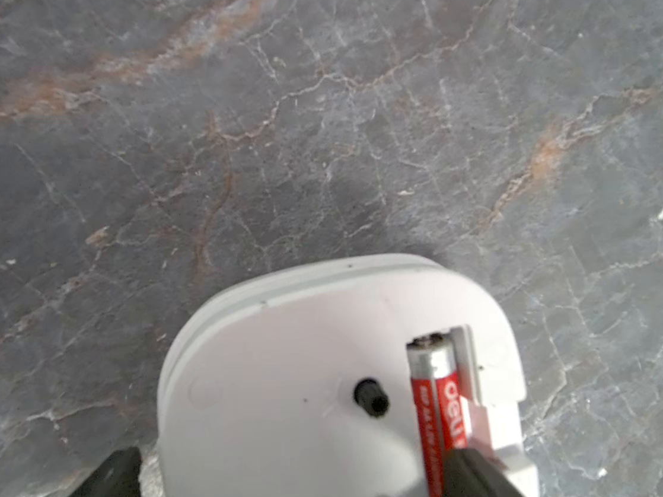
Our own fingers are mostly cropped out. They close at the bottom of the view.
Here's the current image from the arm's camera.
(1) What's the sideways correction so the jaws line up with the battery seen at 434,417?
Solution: right 3.5 centimetres
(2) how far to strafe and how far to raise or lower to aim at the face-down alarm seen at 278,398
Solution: left 0.2 centimetres; up 2.1 centimetres
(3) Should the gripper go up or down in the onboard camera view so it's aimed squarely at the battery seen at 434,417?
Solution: up
